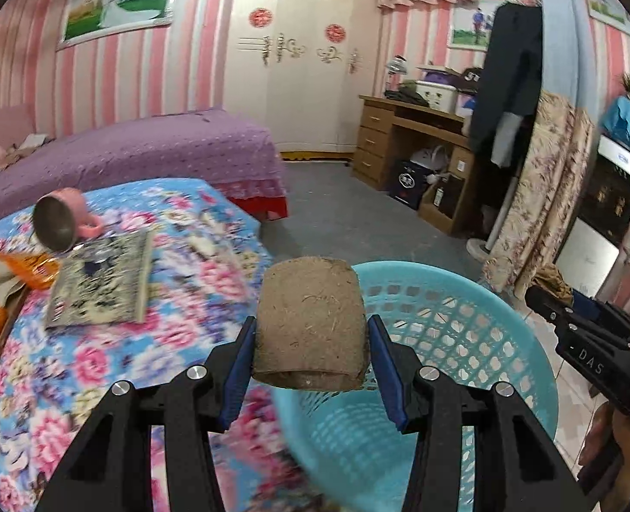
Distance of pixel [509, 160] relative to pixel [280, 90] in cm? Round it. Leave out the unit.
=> 194
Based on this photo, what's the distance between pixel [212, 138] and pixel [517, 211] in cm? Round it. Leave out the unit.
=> 124
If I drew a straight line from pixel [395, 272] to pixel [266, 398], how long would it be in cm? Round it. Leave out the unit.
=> 18
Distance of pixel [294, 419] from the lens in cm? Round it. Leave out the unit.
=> 13
